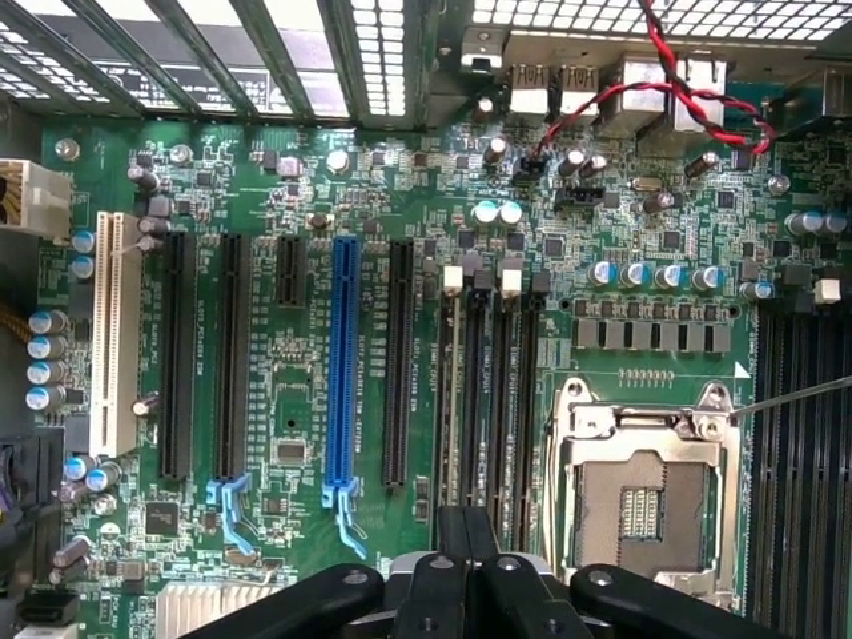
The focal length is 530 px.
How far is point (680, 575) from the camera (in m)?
0.20
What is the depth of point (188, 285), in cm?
19.4
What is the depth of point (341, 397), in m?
0.19
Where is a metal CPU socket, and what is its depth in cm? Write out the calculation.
Location: (646, 493)
Opposite edges: (546, 490), (738, 495)
Size in pixels = √((738 − 546)² + (495 − 490)²) = 192 px
Actual size ≈ 7.7 cm
Depth = focal length × actual size / size in pixels = 530 × 7.7 / 192 = 21.3 cm
